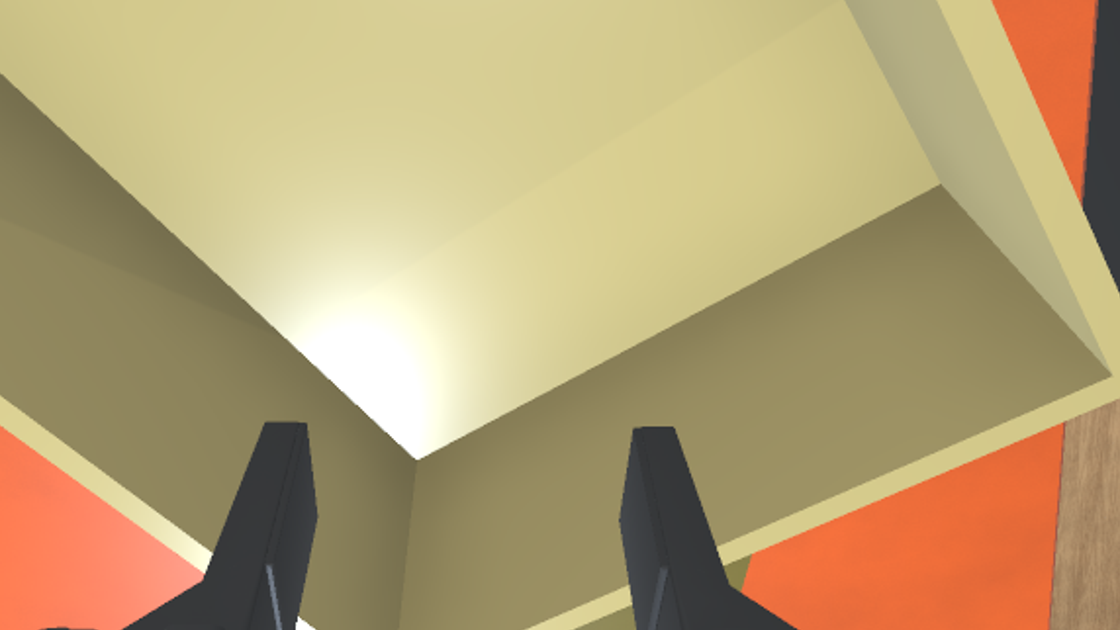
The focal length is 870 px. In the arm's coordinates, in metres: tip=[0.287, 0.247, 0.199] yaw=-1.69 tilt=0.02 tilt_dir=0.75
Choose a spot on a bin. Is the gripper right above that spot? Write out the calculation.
Bin: pixel (457, 153)
Spot straight below the gripper: (483, 124)
Gap right in the image: about -0.007 m
Gap up in the image: about -0.010 m
Image right, in the arm's axes = (cos(yaw), sin(yaw)) = (cos(-1.69), sin(-1.69)) = (-0.119, -0.993)
Image up, in the arm's axes = (-sin(yaw), cos(yaw)) = (0.993, -0.119)
Move = gap right * image right + gap up * image up = -0.007 * (-0.119, -0.993) + (-0.010) * (0.993, -0.119) = (-0.009, 0.008) m
New position = tip + move = (0.287, 0.247) + (-0.009, 0.008) = (0.278, 0.255) m
Length of the move = sqrt((-0.009)^2 + 0.008^2) = 0.012 m
Lined up (within 0.02 m)? 0.012 < 0.02, so yes
